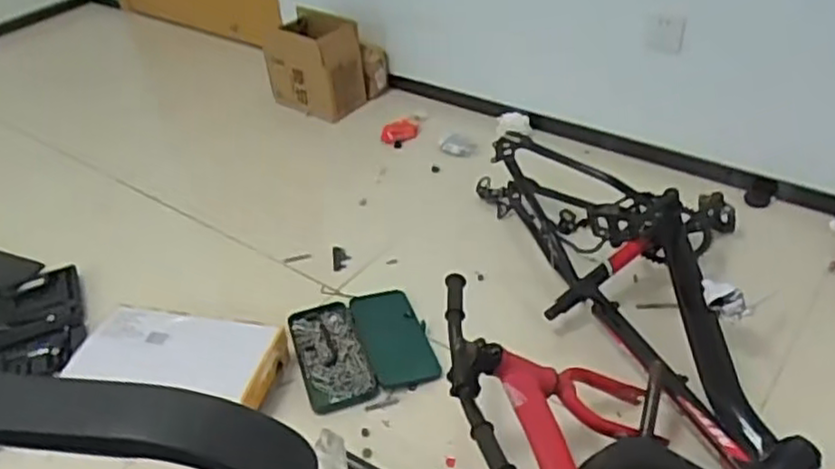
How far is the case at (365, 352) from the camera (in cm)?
134.3
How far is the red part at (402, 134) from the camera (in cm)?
193.3
